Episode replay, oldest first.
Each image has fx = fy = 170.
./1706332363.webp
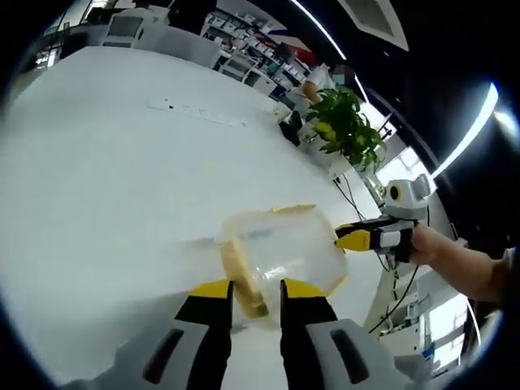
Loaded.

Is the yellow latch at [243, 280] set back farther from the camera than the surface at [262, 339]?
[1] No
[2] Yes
[1]
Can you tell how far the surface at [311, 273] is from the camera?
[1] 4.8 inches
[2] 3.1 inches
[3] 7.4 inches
[3]
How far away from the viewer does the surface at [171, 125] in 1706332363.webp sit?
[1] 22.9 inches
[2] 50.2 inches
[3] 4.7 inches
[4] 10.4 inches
[4]
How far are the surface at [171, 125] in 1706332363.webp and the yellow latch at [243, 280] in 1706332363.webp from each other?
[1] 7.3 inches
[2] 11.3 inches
[2]
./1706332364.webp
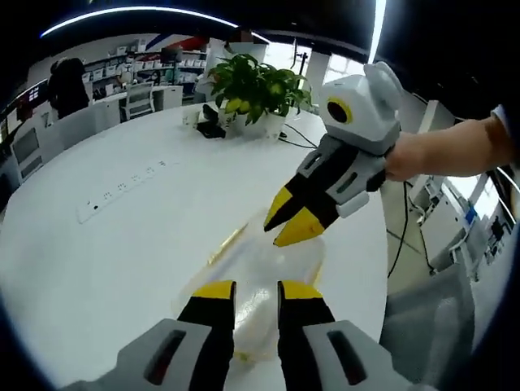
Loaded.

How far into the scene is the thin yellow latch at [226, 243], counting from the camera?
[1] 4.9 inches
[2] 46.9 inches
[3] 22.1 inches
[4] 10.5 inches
[4]
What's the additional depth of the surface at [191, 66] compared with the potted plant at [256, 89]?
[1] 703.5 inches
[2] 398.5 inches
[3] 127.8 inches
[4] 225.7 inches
[3]
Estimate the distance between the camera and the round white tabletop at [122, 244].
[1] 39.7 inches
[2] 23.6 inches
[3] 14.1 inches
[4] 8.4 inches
[4]
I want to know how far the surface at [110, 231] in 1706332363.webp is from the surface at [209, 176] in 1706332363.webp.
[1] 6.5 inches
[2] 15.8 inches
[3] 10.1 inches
[1]
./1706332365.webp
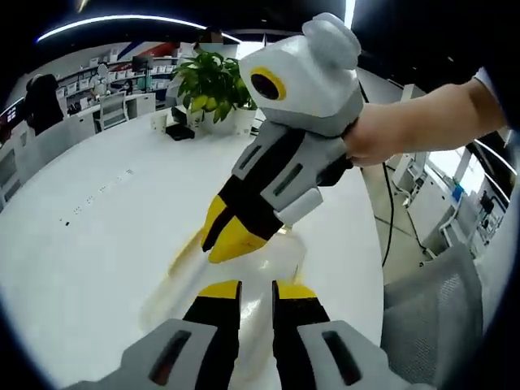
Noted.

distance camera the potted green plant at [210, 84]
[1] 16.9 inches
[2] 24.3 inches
[1]
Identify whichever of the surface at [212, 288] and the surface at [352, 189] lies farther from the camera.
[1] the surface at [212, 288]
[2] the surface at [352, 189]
[2]
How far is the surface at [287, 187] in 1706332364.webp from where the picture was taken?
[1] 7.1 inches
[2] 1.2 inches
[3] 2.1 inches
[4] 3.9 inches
[1]
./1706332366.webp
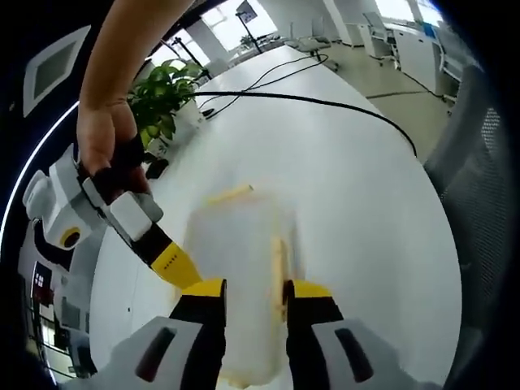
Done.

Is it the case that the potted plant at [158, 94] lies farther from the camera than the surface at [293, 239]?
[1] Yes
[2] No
[1]
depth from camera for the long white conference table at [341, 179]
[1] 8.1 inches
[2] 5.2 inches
[1]
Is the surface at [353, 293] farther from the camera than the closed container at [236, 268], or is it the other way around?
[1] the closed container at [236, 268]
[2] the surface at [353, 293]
[1]
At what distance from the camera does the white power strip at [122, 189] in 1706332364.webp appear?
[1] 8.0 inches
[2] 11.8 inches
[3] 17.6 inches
[2]
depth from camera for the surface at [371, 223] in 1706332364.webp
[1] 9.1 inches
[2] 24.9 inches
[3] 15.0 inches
[3]
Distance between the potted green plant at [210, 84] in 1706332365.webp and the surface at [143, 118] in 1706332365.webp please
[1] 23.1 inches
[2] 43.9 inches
[1]
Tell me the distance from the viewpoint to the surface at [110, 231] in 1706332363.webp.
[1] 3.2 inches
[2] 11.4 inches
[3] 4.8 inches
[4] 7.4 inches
[3]
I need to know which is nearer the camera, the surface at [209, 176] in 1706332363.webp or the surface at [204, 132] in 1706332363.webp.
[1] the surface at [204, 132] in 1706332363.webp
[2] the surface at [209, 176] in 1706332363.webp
[2]
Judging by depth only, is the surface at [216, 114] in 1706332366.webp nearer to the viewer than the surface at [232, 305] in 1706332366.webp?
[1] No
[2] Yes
[1]
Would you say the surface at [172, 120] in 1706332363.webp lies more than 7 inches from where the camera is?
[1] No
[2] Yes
[2]
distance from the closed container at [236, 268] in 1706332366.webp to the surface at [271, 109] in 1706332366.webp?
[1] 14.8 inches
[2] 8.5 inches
[1]
